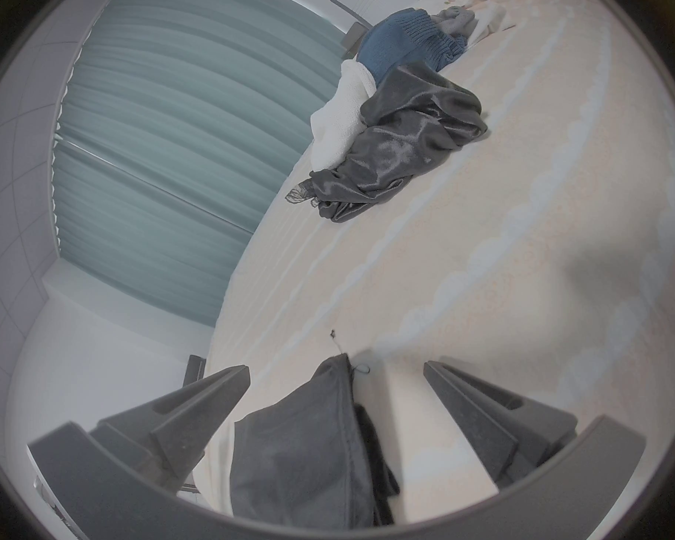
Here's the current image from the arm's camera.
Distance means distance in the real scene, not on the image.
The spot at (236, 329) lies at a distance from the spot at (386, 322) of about 21.7 inches.
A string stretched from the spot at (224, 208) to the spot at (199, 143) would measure 22.0 inches.
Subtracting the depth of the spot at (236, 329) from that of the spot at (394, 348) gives -16.4 inches.
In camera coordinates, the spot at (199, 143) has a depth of 41.2 inches.
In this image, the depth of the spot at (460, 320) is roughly 3.7 inches.
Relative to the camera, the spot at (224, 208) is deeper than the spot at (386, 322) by 50.3 inches.
